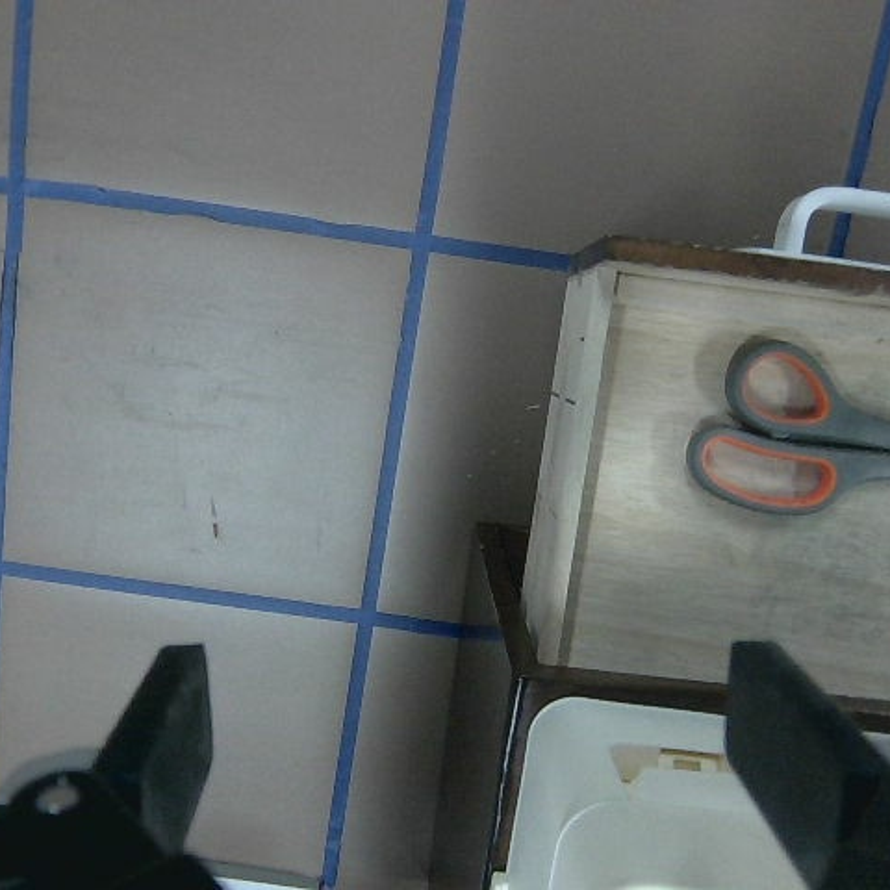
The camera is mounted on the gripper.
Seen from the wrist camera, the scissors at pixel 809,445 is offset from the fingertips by 16.7 centimeters right.
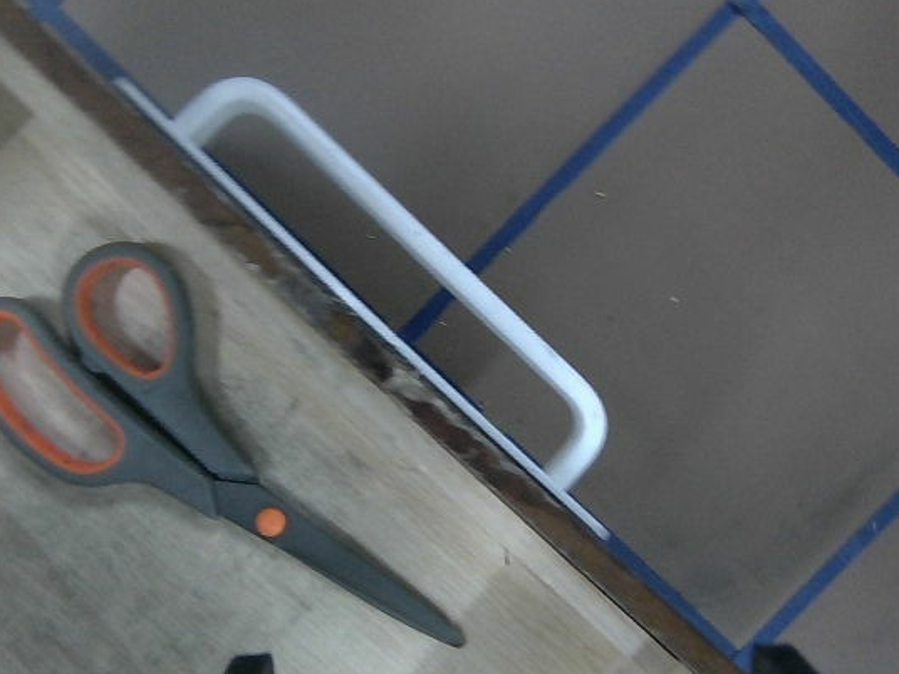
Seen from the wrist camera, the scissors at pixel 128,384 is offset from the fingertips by 11.9 centimeters left.
